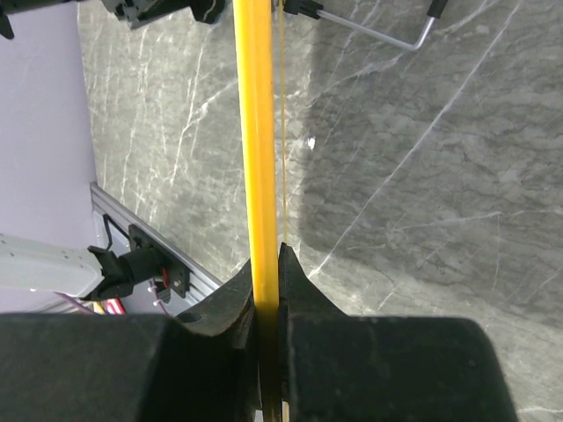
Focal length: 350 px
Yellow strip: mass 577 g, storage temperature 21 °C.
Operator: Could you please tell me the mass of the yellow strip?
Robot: 577 g
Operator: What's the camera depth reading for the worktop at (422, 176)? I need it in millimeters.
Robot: ~297 millimetres.
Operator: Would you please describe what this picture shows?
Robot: A long yellow strip runs down the middle of the view between dark gripper fingers, above a grey veined surface with a bent rod near the top and part of a white and black device at the left.
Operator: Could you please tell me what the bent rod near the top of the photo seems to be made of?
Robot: Metal, by its look
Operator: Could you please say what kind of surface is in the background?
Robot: A grey, marble-look surface with pale veins
